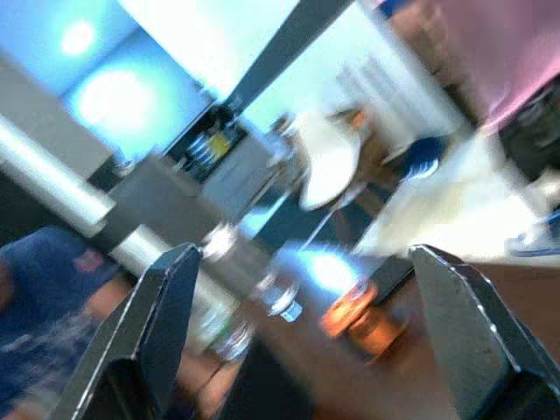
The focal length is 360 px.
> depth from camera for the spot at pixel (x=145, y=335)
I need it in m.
0.070 m
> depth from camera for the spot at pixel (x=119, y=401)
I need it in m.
0.066 m
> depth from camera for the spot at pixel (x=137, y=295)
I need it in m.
0.078 m
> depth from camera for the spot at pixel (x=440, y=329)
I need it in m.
0.096 m
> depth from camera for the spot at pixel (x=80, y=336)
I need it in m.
0.795 m
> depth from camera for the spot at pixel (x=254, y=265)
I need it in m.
0.832 m
